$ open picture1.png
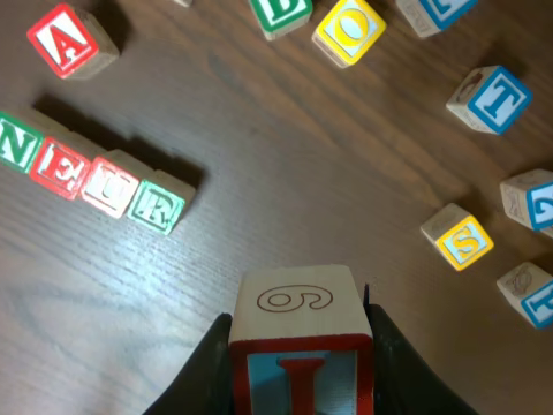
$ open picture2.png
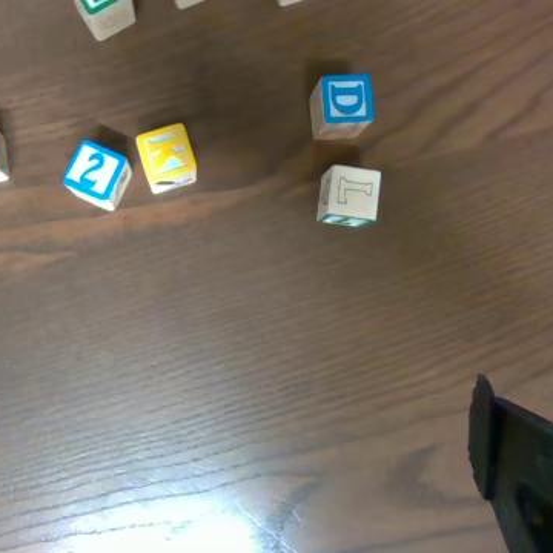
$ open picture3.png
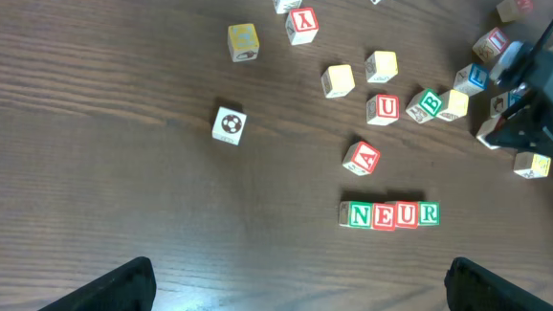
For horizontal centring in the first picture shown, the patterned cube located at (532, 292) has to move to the left.
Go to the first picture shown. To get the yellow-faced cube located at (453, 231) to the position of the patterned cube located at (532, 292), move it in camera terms 6.3 centimeters right, 4.4 centimeters down and 1.5 centimeters forward.
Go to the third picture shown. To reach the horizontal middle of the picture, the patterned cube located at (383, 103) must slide left.
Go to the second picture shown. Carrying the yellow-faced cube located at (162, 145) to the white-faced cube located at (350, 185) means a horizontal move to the right in the frame.
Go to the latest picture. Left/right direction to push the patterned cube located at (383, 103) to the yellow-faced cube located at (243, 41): left.
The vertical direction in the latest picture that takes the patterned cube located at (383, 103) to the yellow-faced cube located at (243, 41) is up.
